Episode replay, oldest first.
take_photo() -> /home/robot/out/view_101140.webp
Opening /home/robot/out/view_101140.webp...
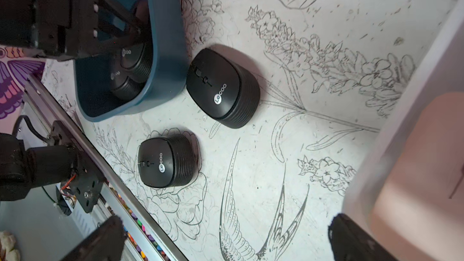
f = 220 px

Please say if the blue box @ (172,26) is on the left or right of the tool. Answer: left
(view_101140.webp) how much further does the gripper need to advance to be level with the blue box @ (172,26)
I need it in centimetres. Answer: 19.6 centimetres
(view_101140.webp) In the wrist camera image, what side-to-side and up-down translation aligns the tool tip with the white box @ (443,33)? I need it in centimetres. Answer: right by 10.4 centimetres, up by 7.1 centimetres
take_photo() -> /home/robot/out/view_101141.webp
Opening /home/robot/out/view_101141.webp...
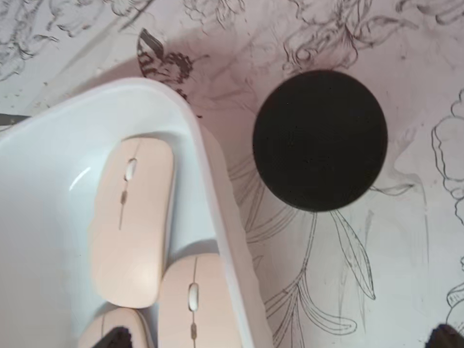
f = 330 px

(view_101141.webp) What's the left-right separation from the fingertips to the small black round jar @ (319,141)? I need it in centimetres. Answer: right by 1.9 centimetres
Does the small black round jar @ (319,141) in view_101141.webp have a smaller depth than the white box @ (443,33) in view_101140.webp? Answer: no
